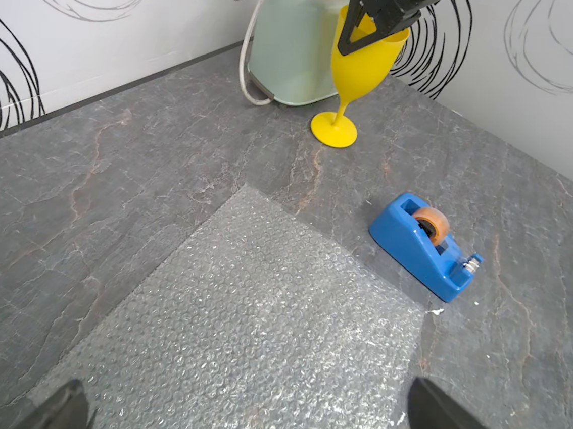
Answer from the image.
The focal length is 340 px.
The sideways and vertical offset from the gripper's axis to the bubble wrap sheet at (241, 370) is 0.005 meters to the left and 0.185 meters down.
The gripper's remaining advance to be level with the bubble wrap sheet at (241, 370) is 0.148 meters.
